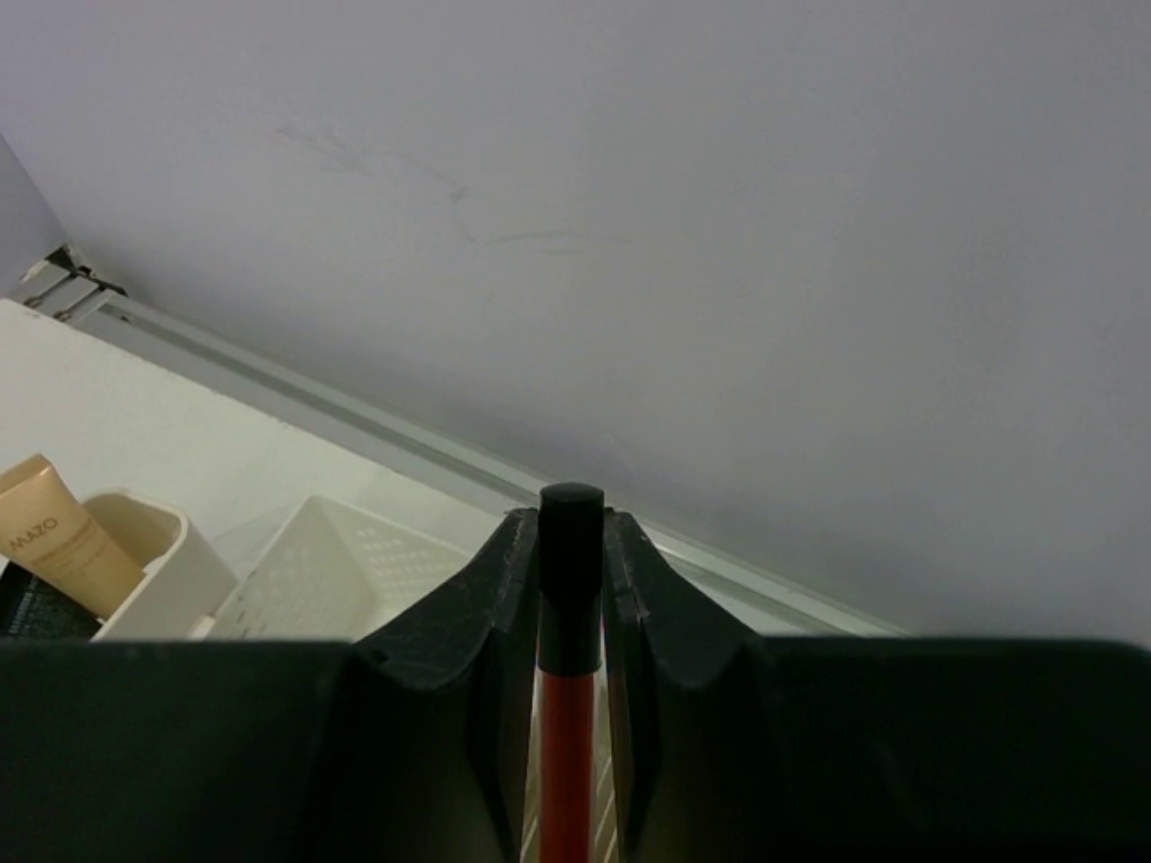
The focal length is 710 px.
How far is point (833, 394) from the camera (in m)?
0.302
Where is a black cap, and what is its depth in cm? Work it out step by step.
Pixel: (569, 504)
Edge pixels: (571, 484), (571, 675)
Span in pixels = 675 - 484 = 191 px
Actual span ≈ 3.8 cm
Depth = focal length * actual span / span in pixels = 710 * 3.8 / 191 = 14.1 cm
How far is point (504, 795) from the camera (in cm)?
8.3
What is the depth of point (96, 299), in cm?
49.7
